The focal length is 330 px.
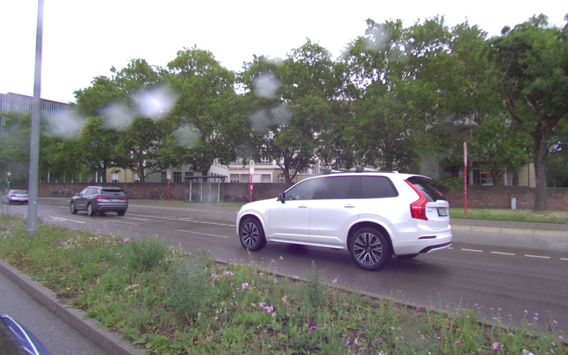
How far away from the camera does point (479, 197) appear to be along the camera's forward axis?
4814 mm

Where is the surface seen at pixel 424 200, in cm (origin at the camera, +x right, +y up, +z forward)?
(224, -36, 522)

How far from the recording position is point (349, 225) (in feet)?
19.6

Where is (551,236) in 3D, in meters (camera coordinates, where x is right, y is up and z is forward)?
(9.23, -1.96, 11.16)

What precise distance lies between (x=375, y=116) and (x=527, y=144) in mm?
12938

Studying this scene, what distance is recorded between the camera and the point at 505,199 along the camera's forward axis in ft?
16.6

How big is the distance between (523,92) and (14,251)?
20.9m

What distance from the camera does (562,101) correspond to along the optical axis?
1516 cm

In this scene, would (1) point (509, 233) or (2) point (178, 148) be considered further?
(2) point (178, 148)

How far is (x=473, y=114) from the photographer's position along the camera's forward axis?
39.3 meters

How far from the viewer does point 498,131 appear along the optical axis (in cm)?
2866

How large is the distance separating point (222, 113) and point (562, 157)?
34.7 meters

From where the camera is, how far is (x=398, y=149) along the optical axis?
126 ft

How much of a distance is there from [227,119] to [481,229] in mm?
30889

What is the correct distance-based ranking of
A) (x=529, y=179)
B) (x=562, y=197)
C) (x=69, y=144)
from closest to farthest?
(x=562, y=197) < (x=69, y=144) < (x=529, y=179)

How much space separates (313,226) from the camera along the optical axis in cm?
648

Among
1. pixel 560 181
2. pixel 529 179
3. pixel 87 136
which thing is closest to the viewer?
pixel 87 136

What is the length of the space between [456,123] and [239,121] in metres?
32.6

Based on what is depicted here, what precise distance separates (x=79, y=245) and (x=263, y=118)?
28.0m

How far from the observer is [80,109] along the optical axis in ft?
131

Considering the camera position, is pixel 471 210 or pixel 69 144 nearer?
pixel 471 210

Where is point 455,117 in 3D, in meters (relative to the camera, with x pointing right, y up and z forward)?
(20.06, 6.84, 38.27)

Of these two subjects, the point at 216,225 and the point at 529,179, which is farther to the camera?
the point at 529,179
